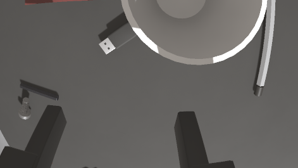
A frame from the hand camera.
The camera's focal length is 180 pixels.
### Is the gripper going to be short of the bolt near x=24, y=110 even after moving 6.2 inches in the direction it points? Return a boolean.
False

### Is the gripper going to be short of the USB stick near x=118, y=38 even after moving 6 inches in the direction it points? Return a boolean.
False

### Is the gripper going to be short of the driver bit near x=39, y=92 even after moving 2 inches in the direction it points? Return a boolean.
True

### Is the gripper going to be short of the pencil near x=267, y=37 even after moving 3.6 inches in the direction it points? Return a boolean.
False

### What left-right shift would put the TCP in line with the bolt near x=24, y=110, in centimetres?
14.3 centimetres to the left.

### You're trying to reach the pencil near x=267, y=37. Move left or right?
Right.

